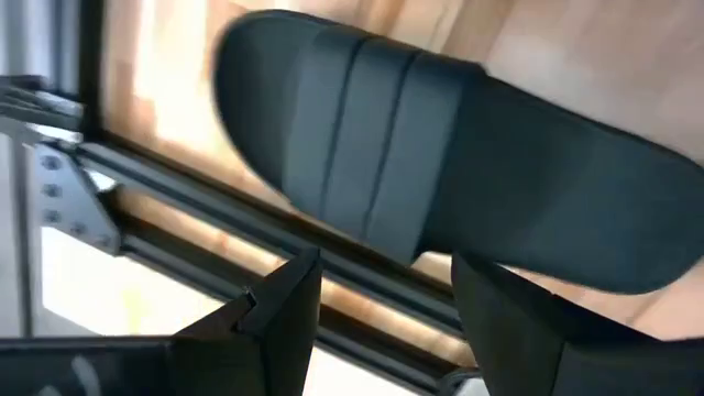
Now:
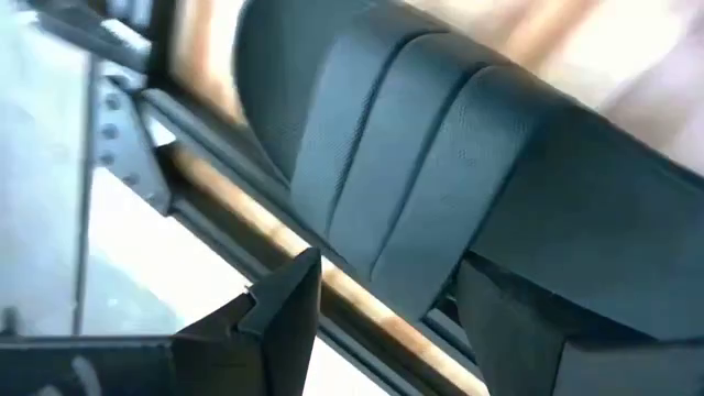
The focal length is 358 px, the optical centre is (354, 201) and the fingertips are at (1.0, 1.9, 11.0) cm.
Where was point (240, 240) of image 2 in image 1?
[197, 263]
